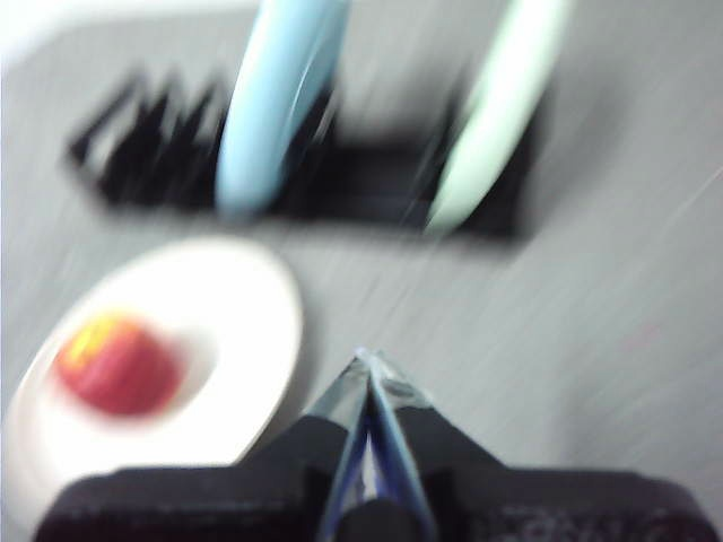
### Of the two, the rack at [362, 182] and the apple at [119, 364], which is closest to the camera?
The closer one is the apple.

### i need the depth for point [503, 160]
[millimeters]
Maybe 300 mm.

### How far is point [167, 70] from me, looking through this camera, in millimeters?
It's about 705 mm away.

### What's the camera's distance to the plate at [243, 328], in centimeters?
I'd say 37.5 cm.

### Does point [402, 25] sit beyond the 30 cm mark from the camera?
yes

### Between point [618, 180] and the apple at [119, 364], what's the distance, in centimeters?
Somewhere around 38.8 cm.

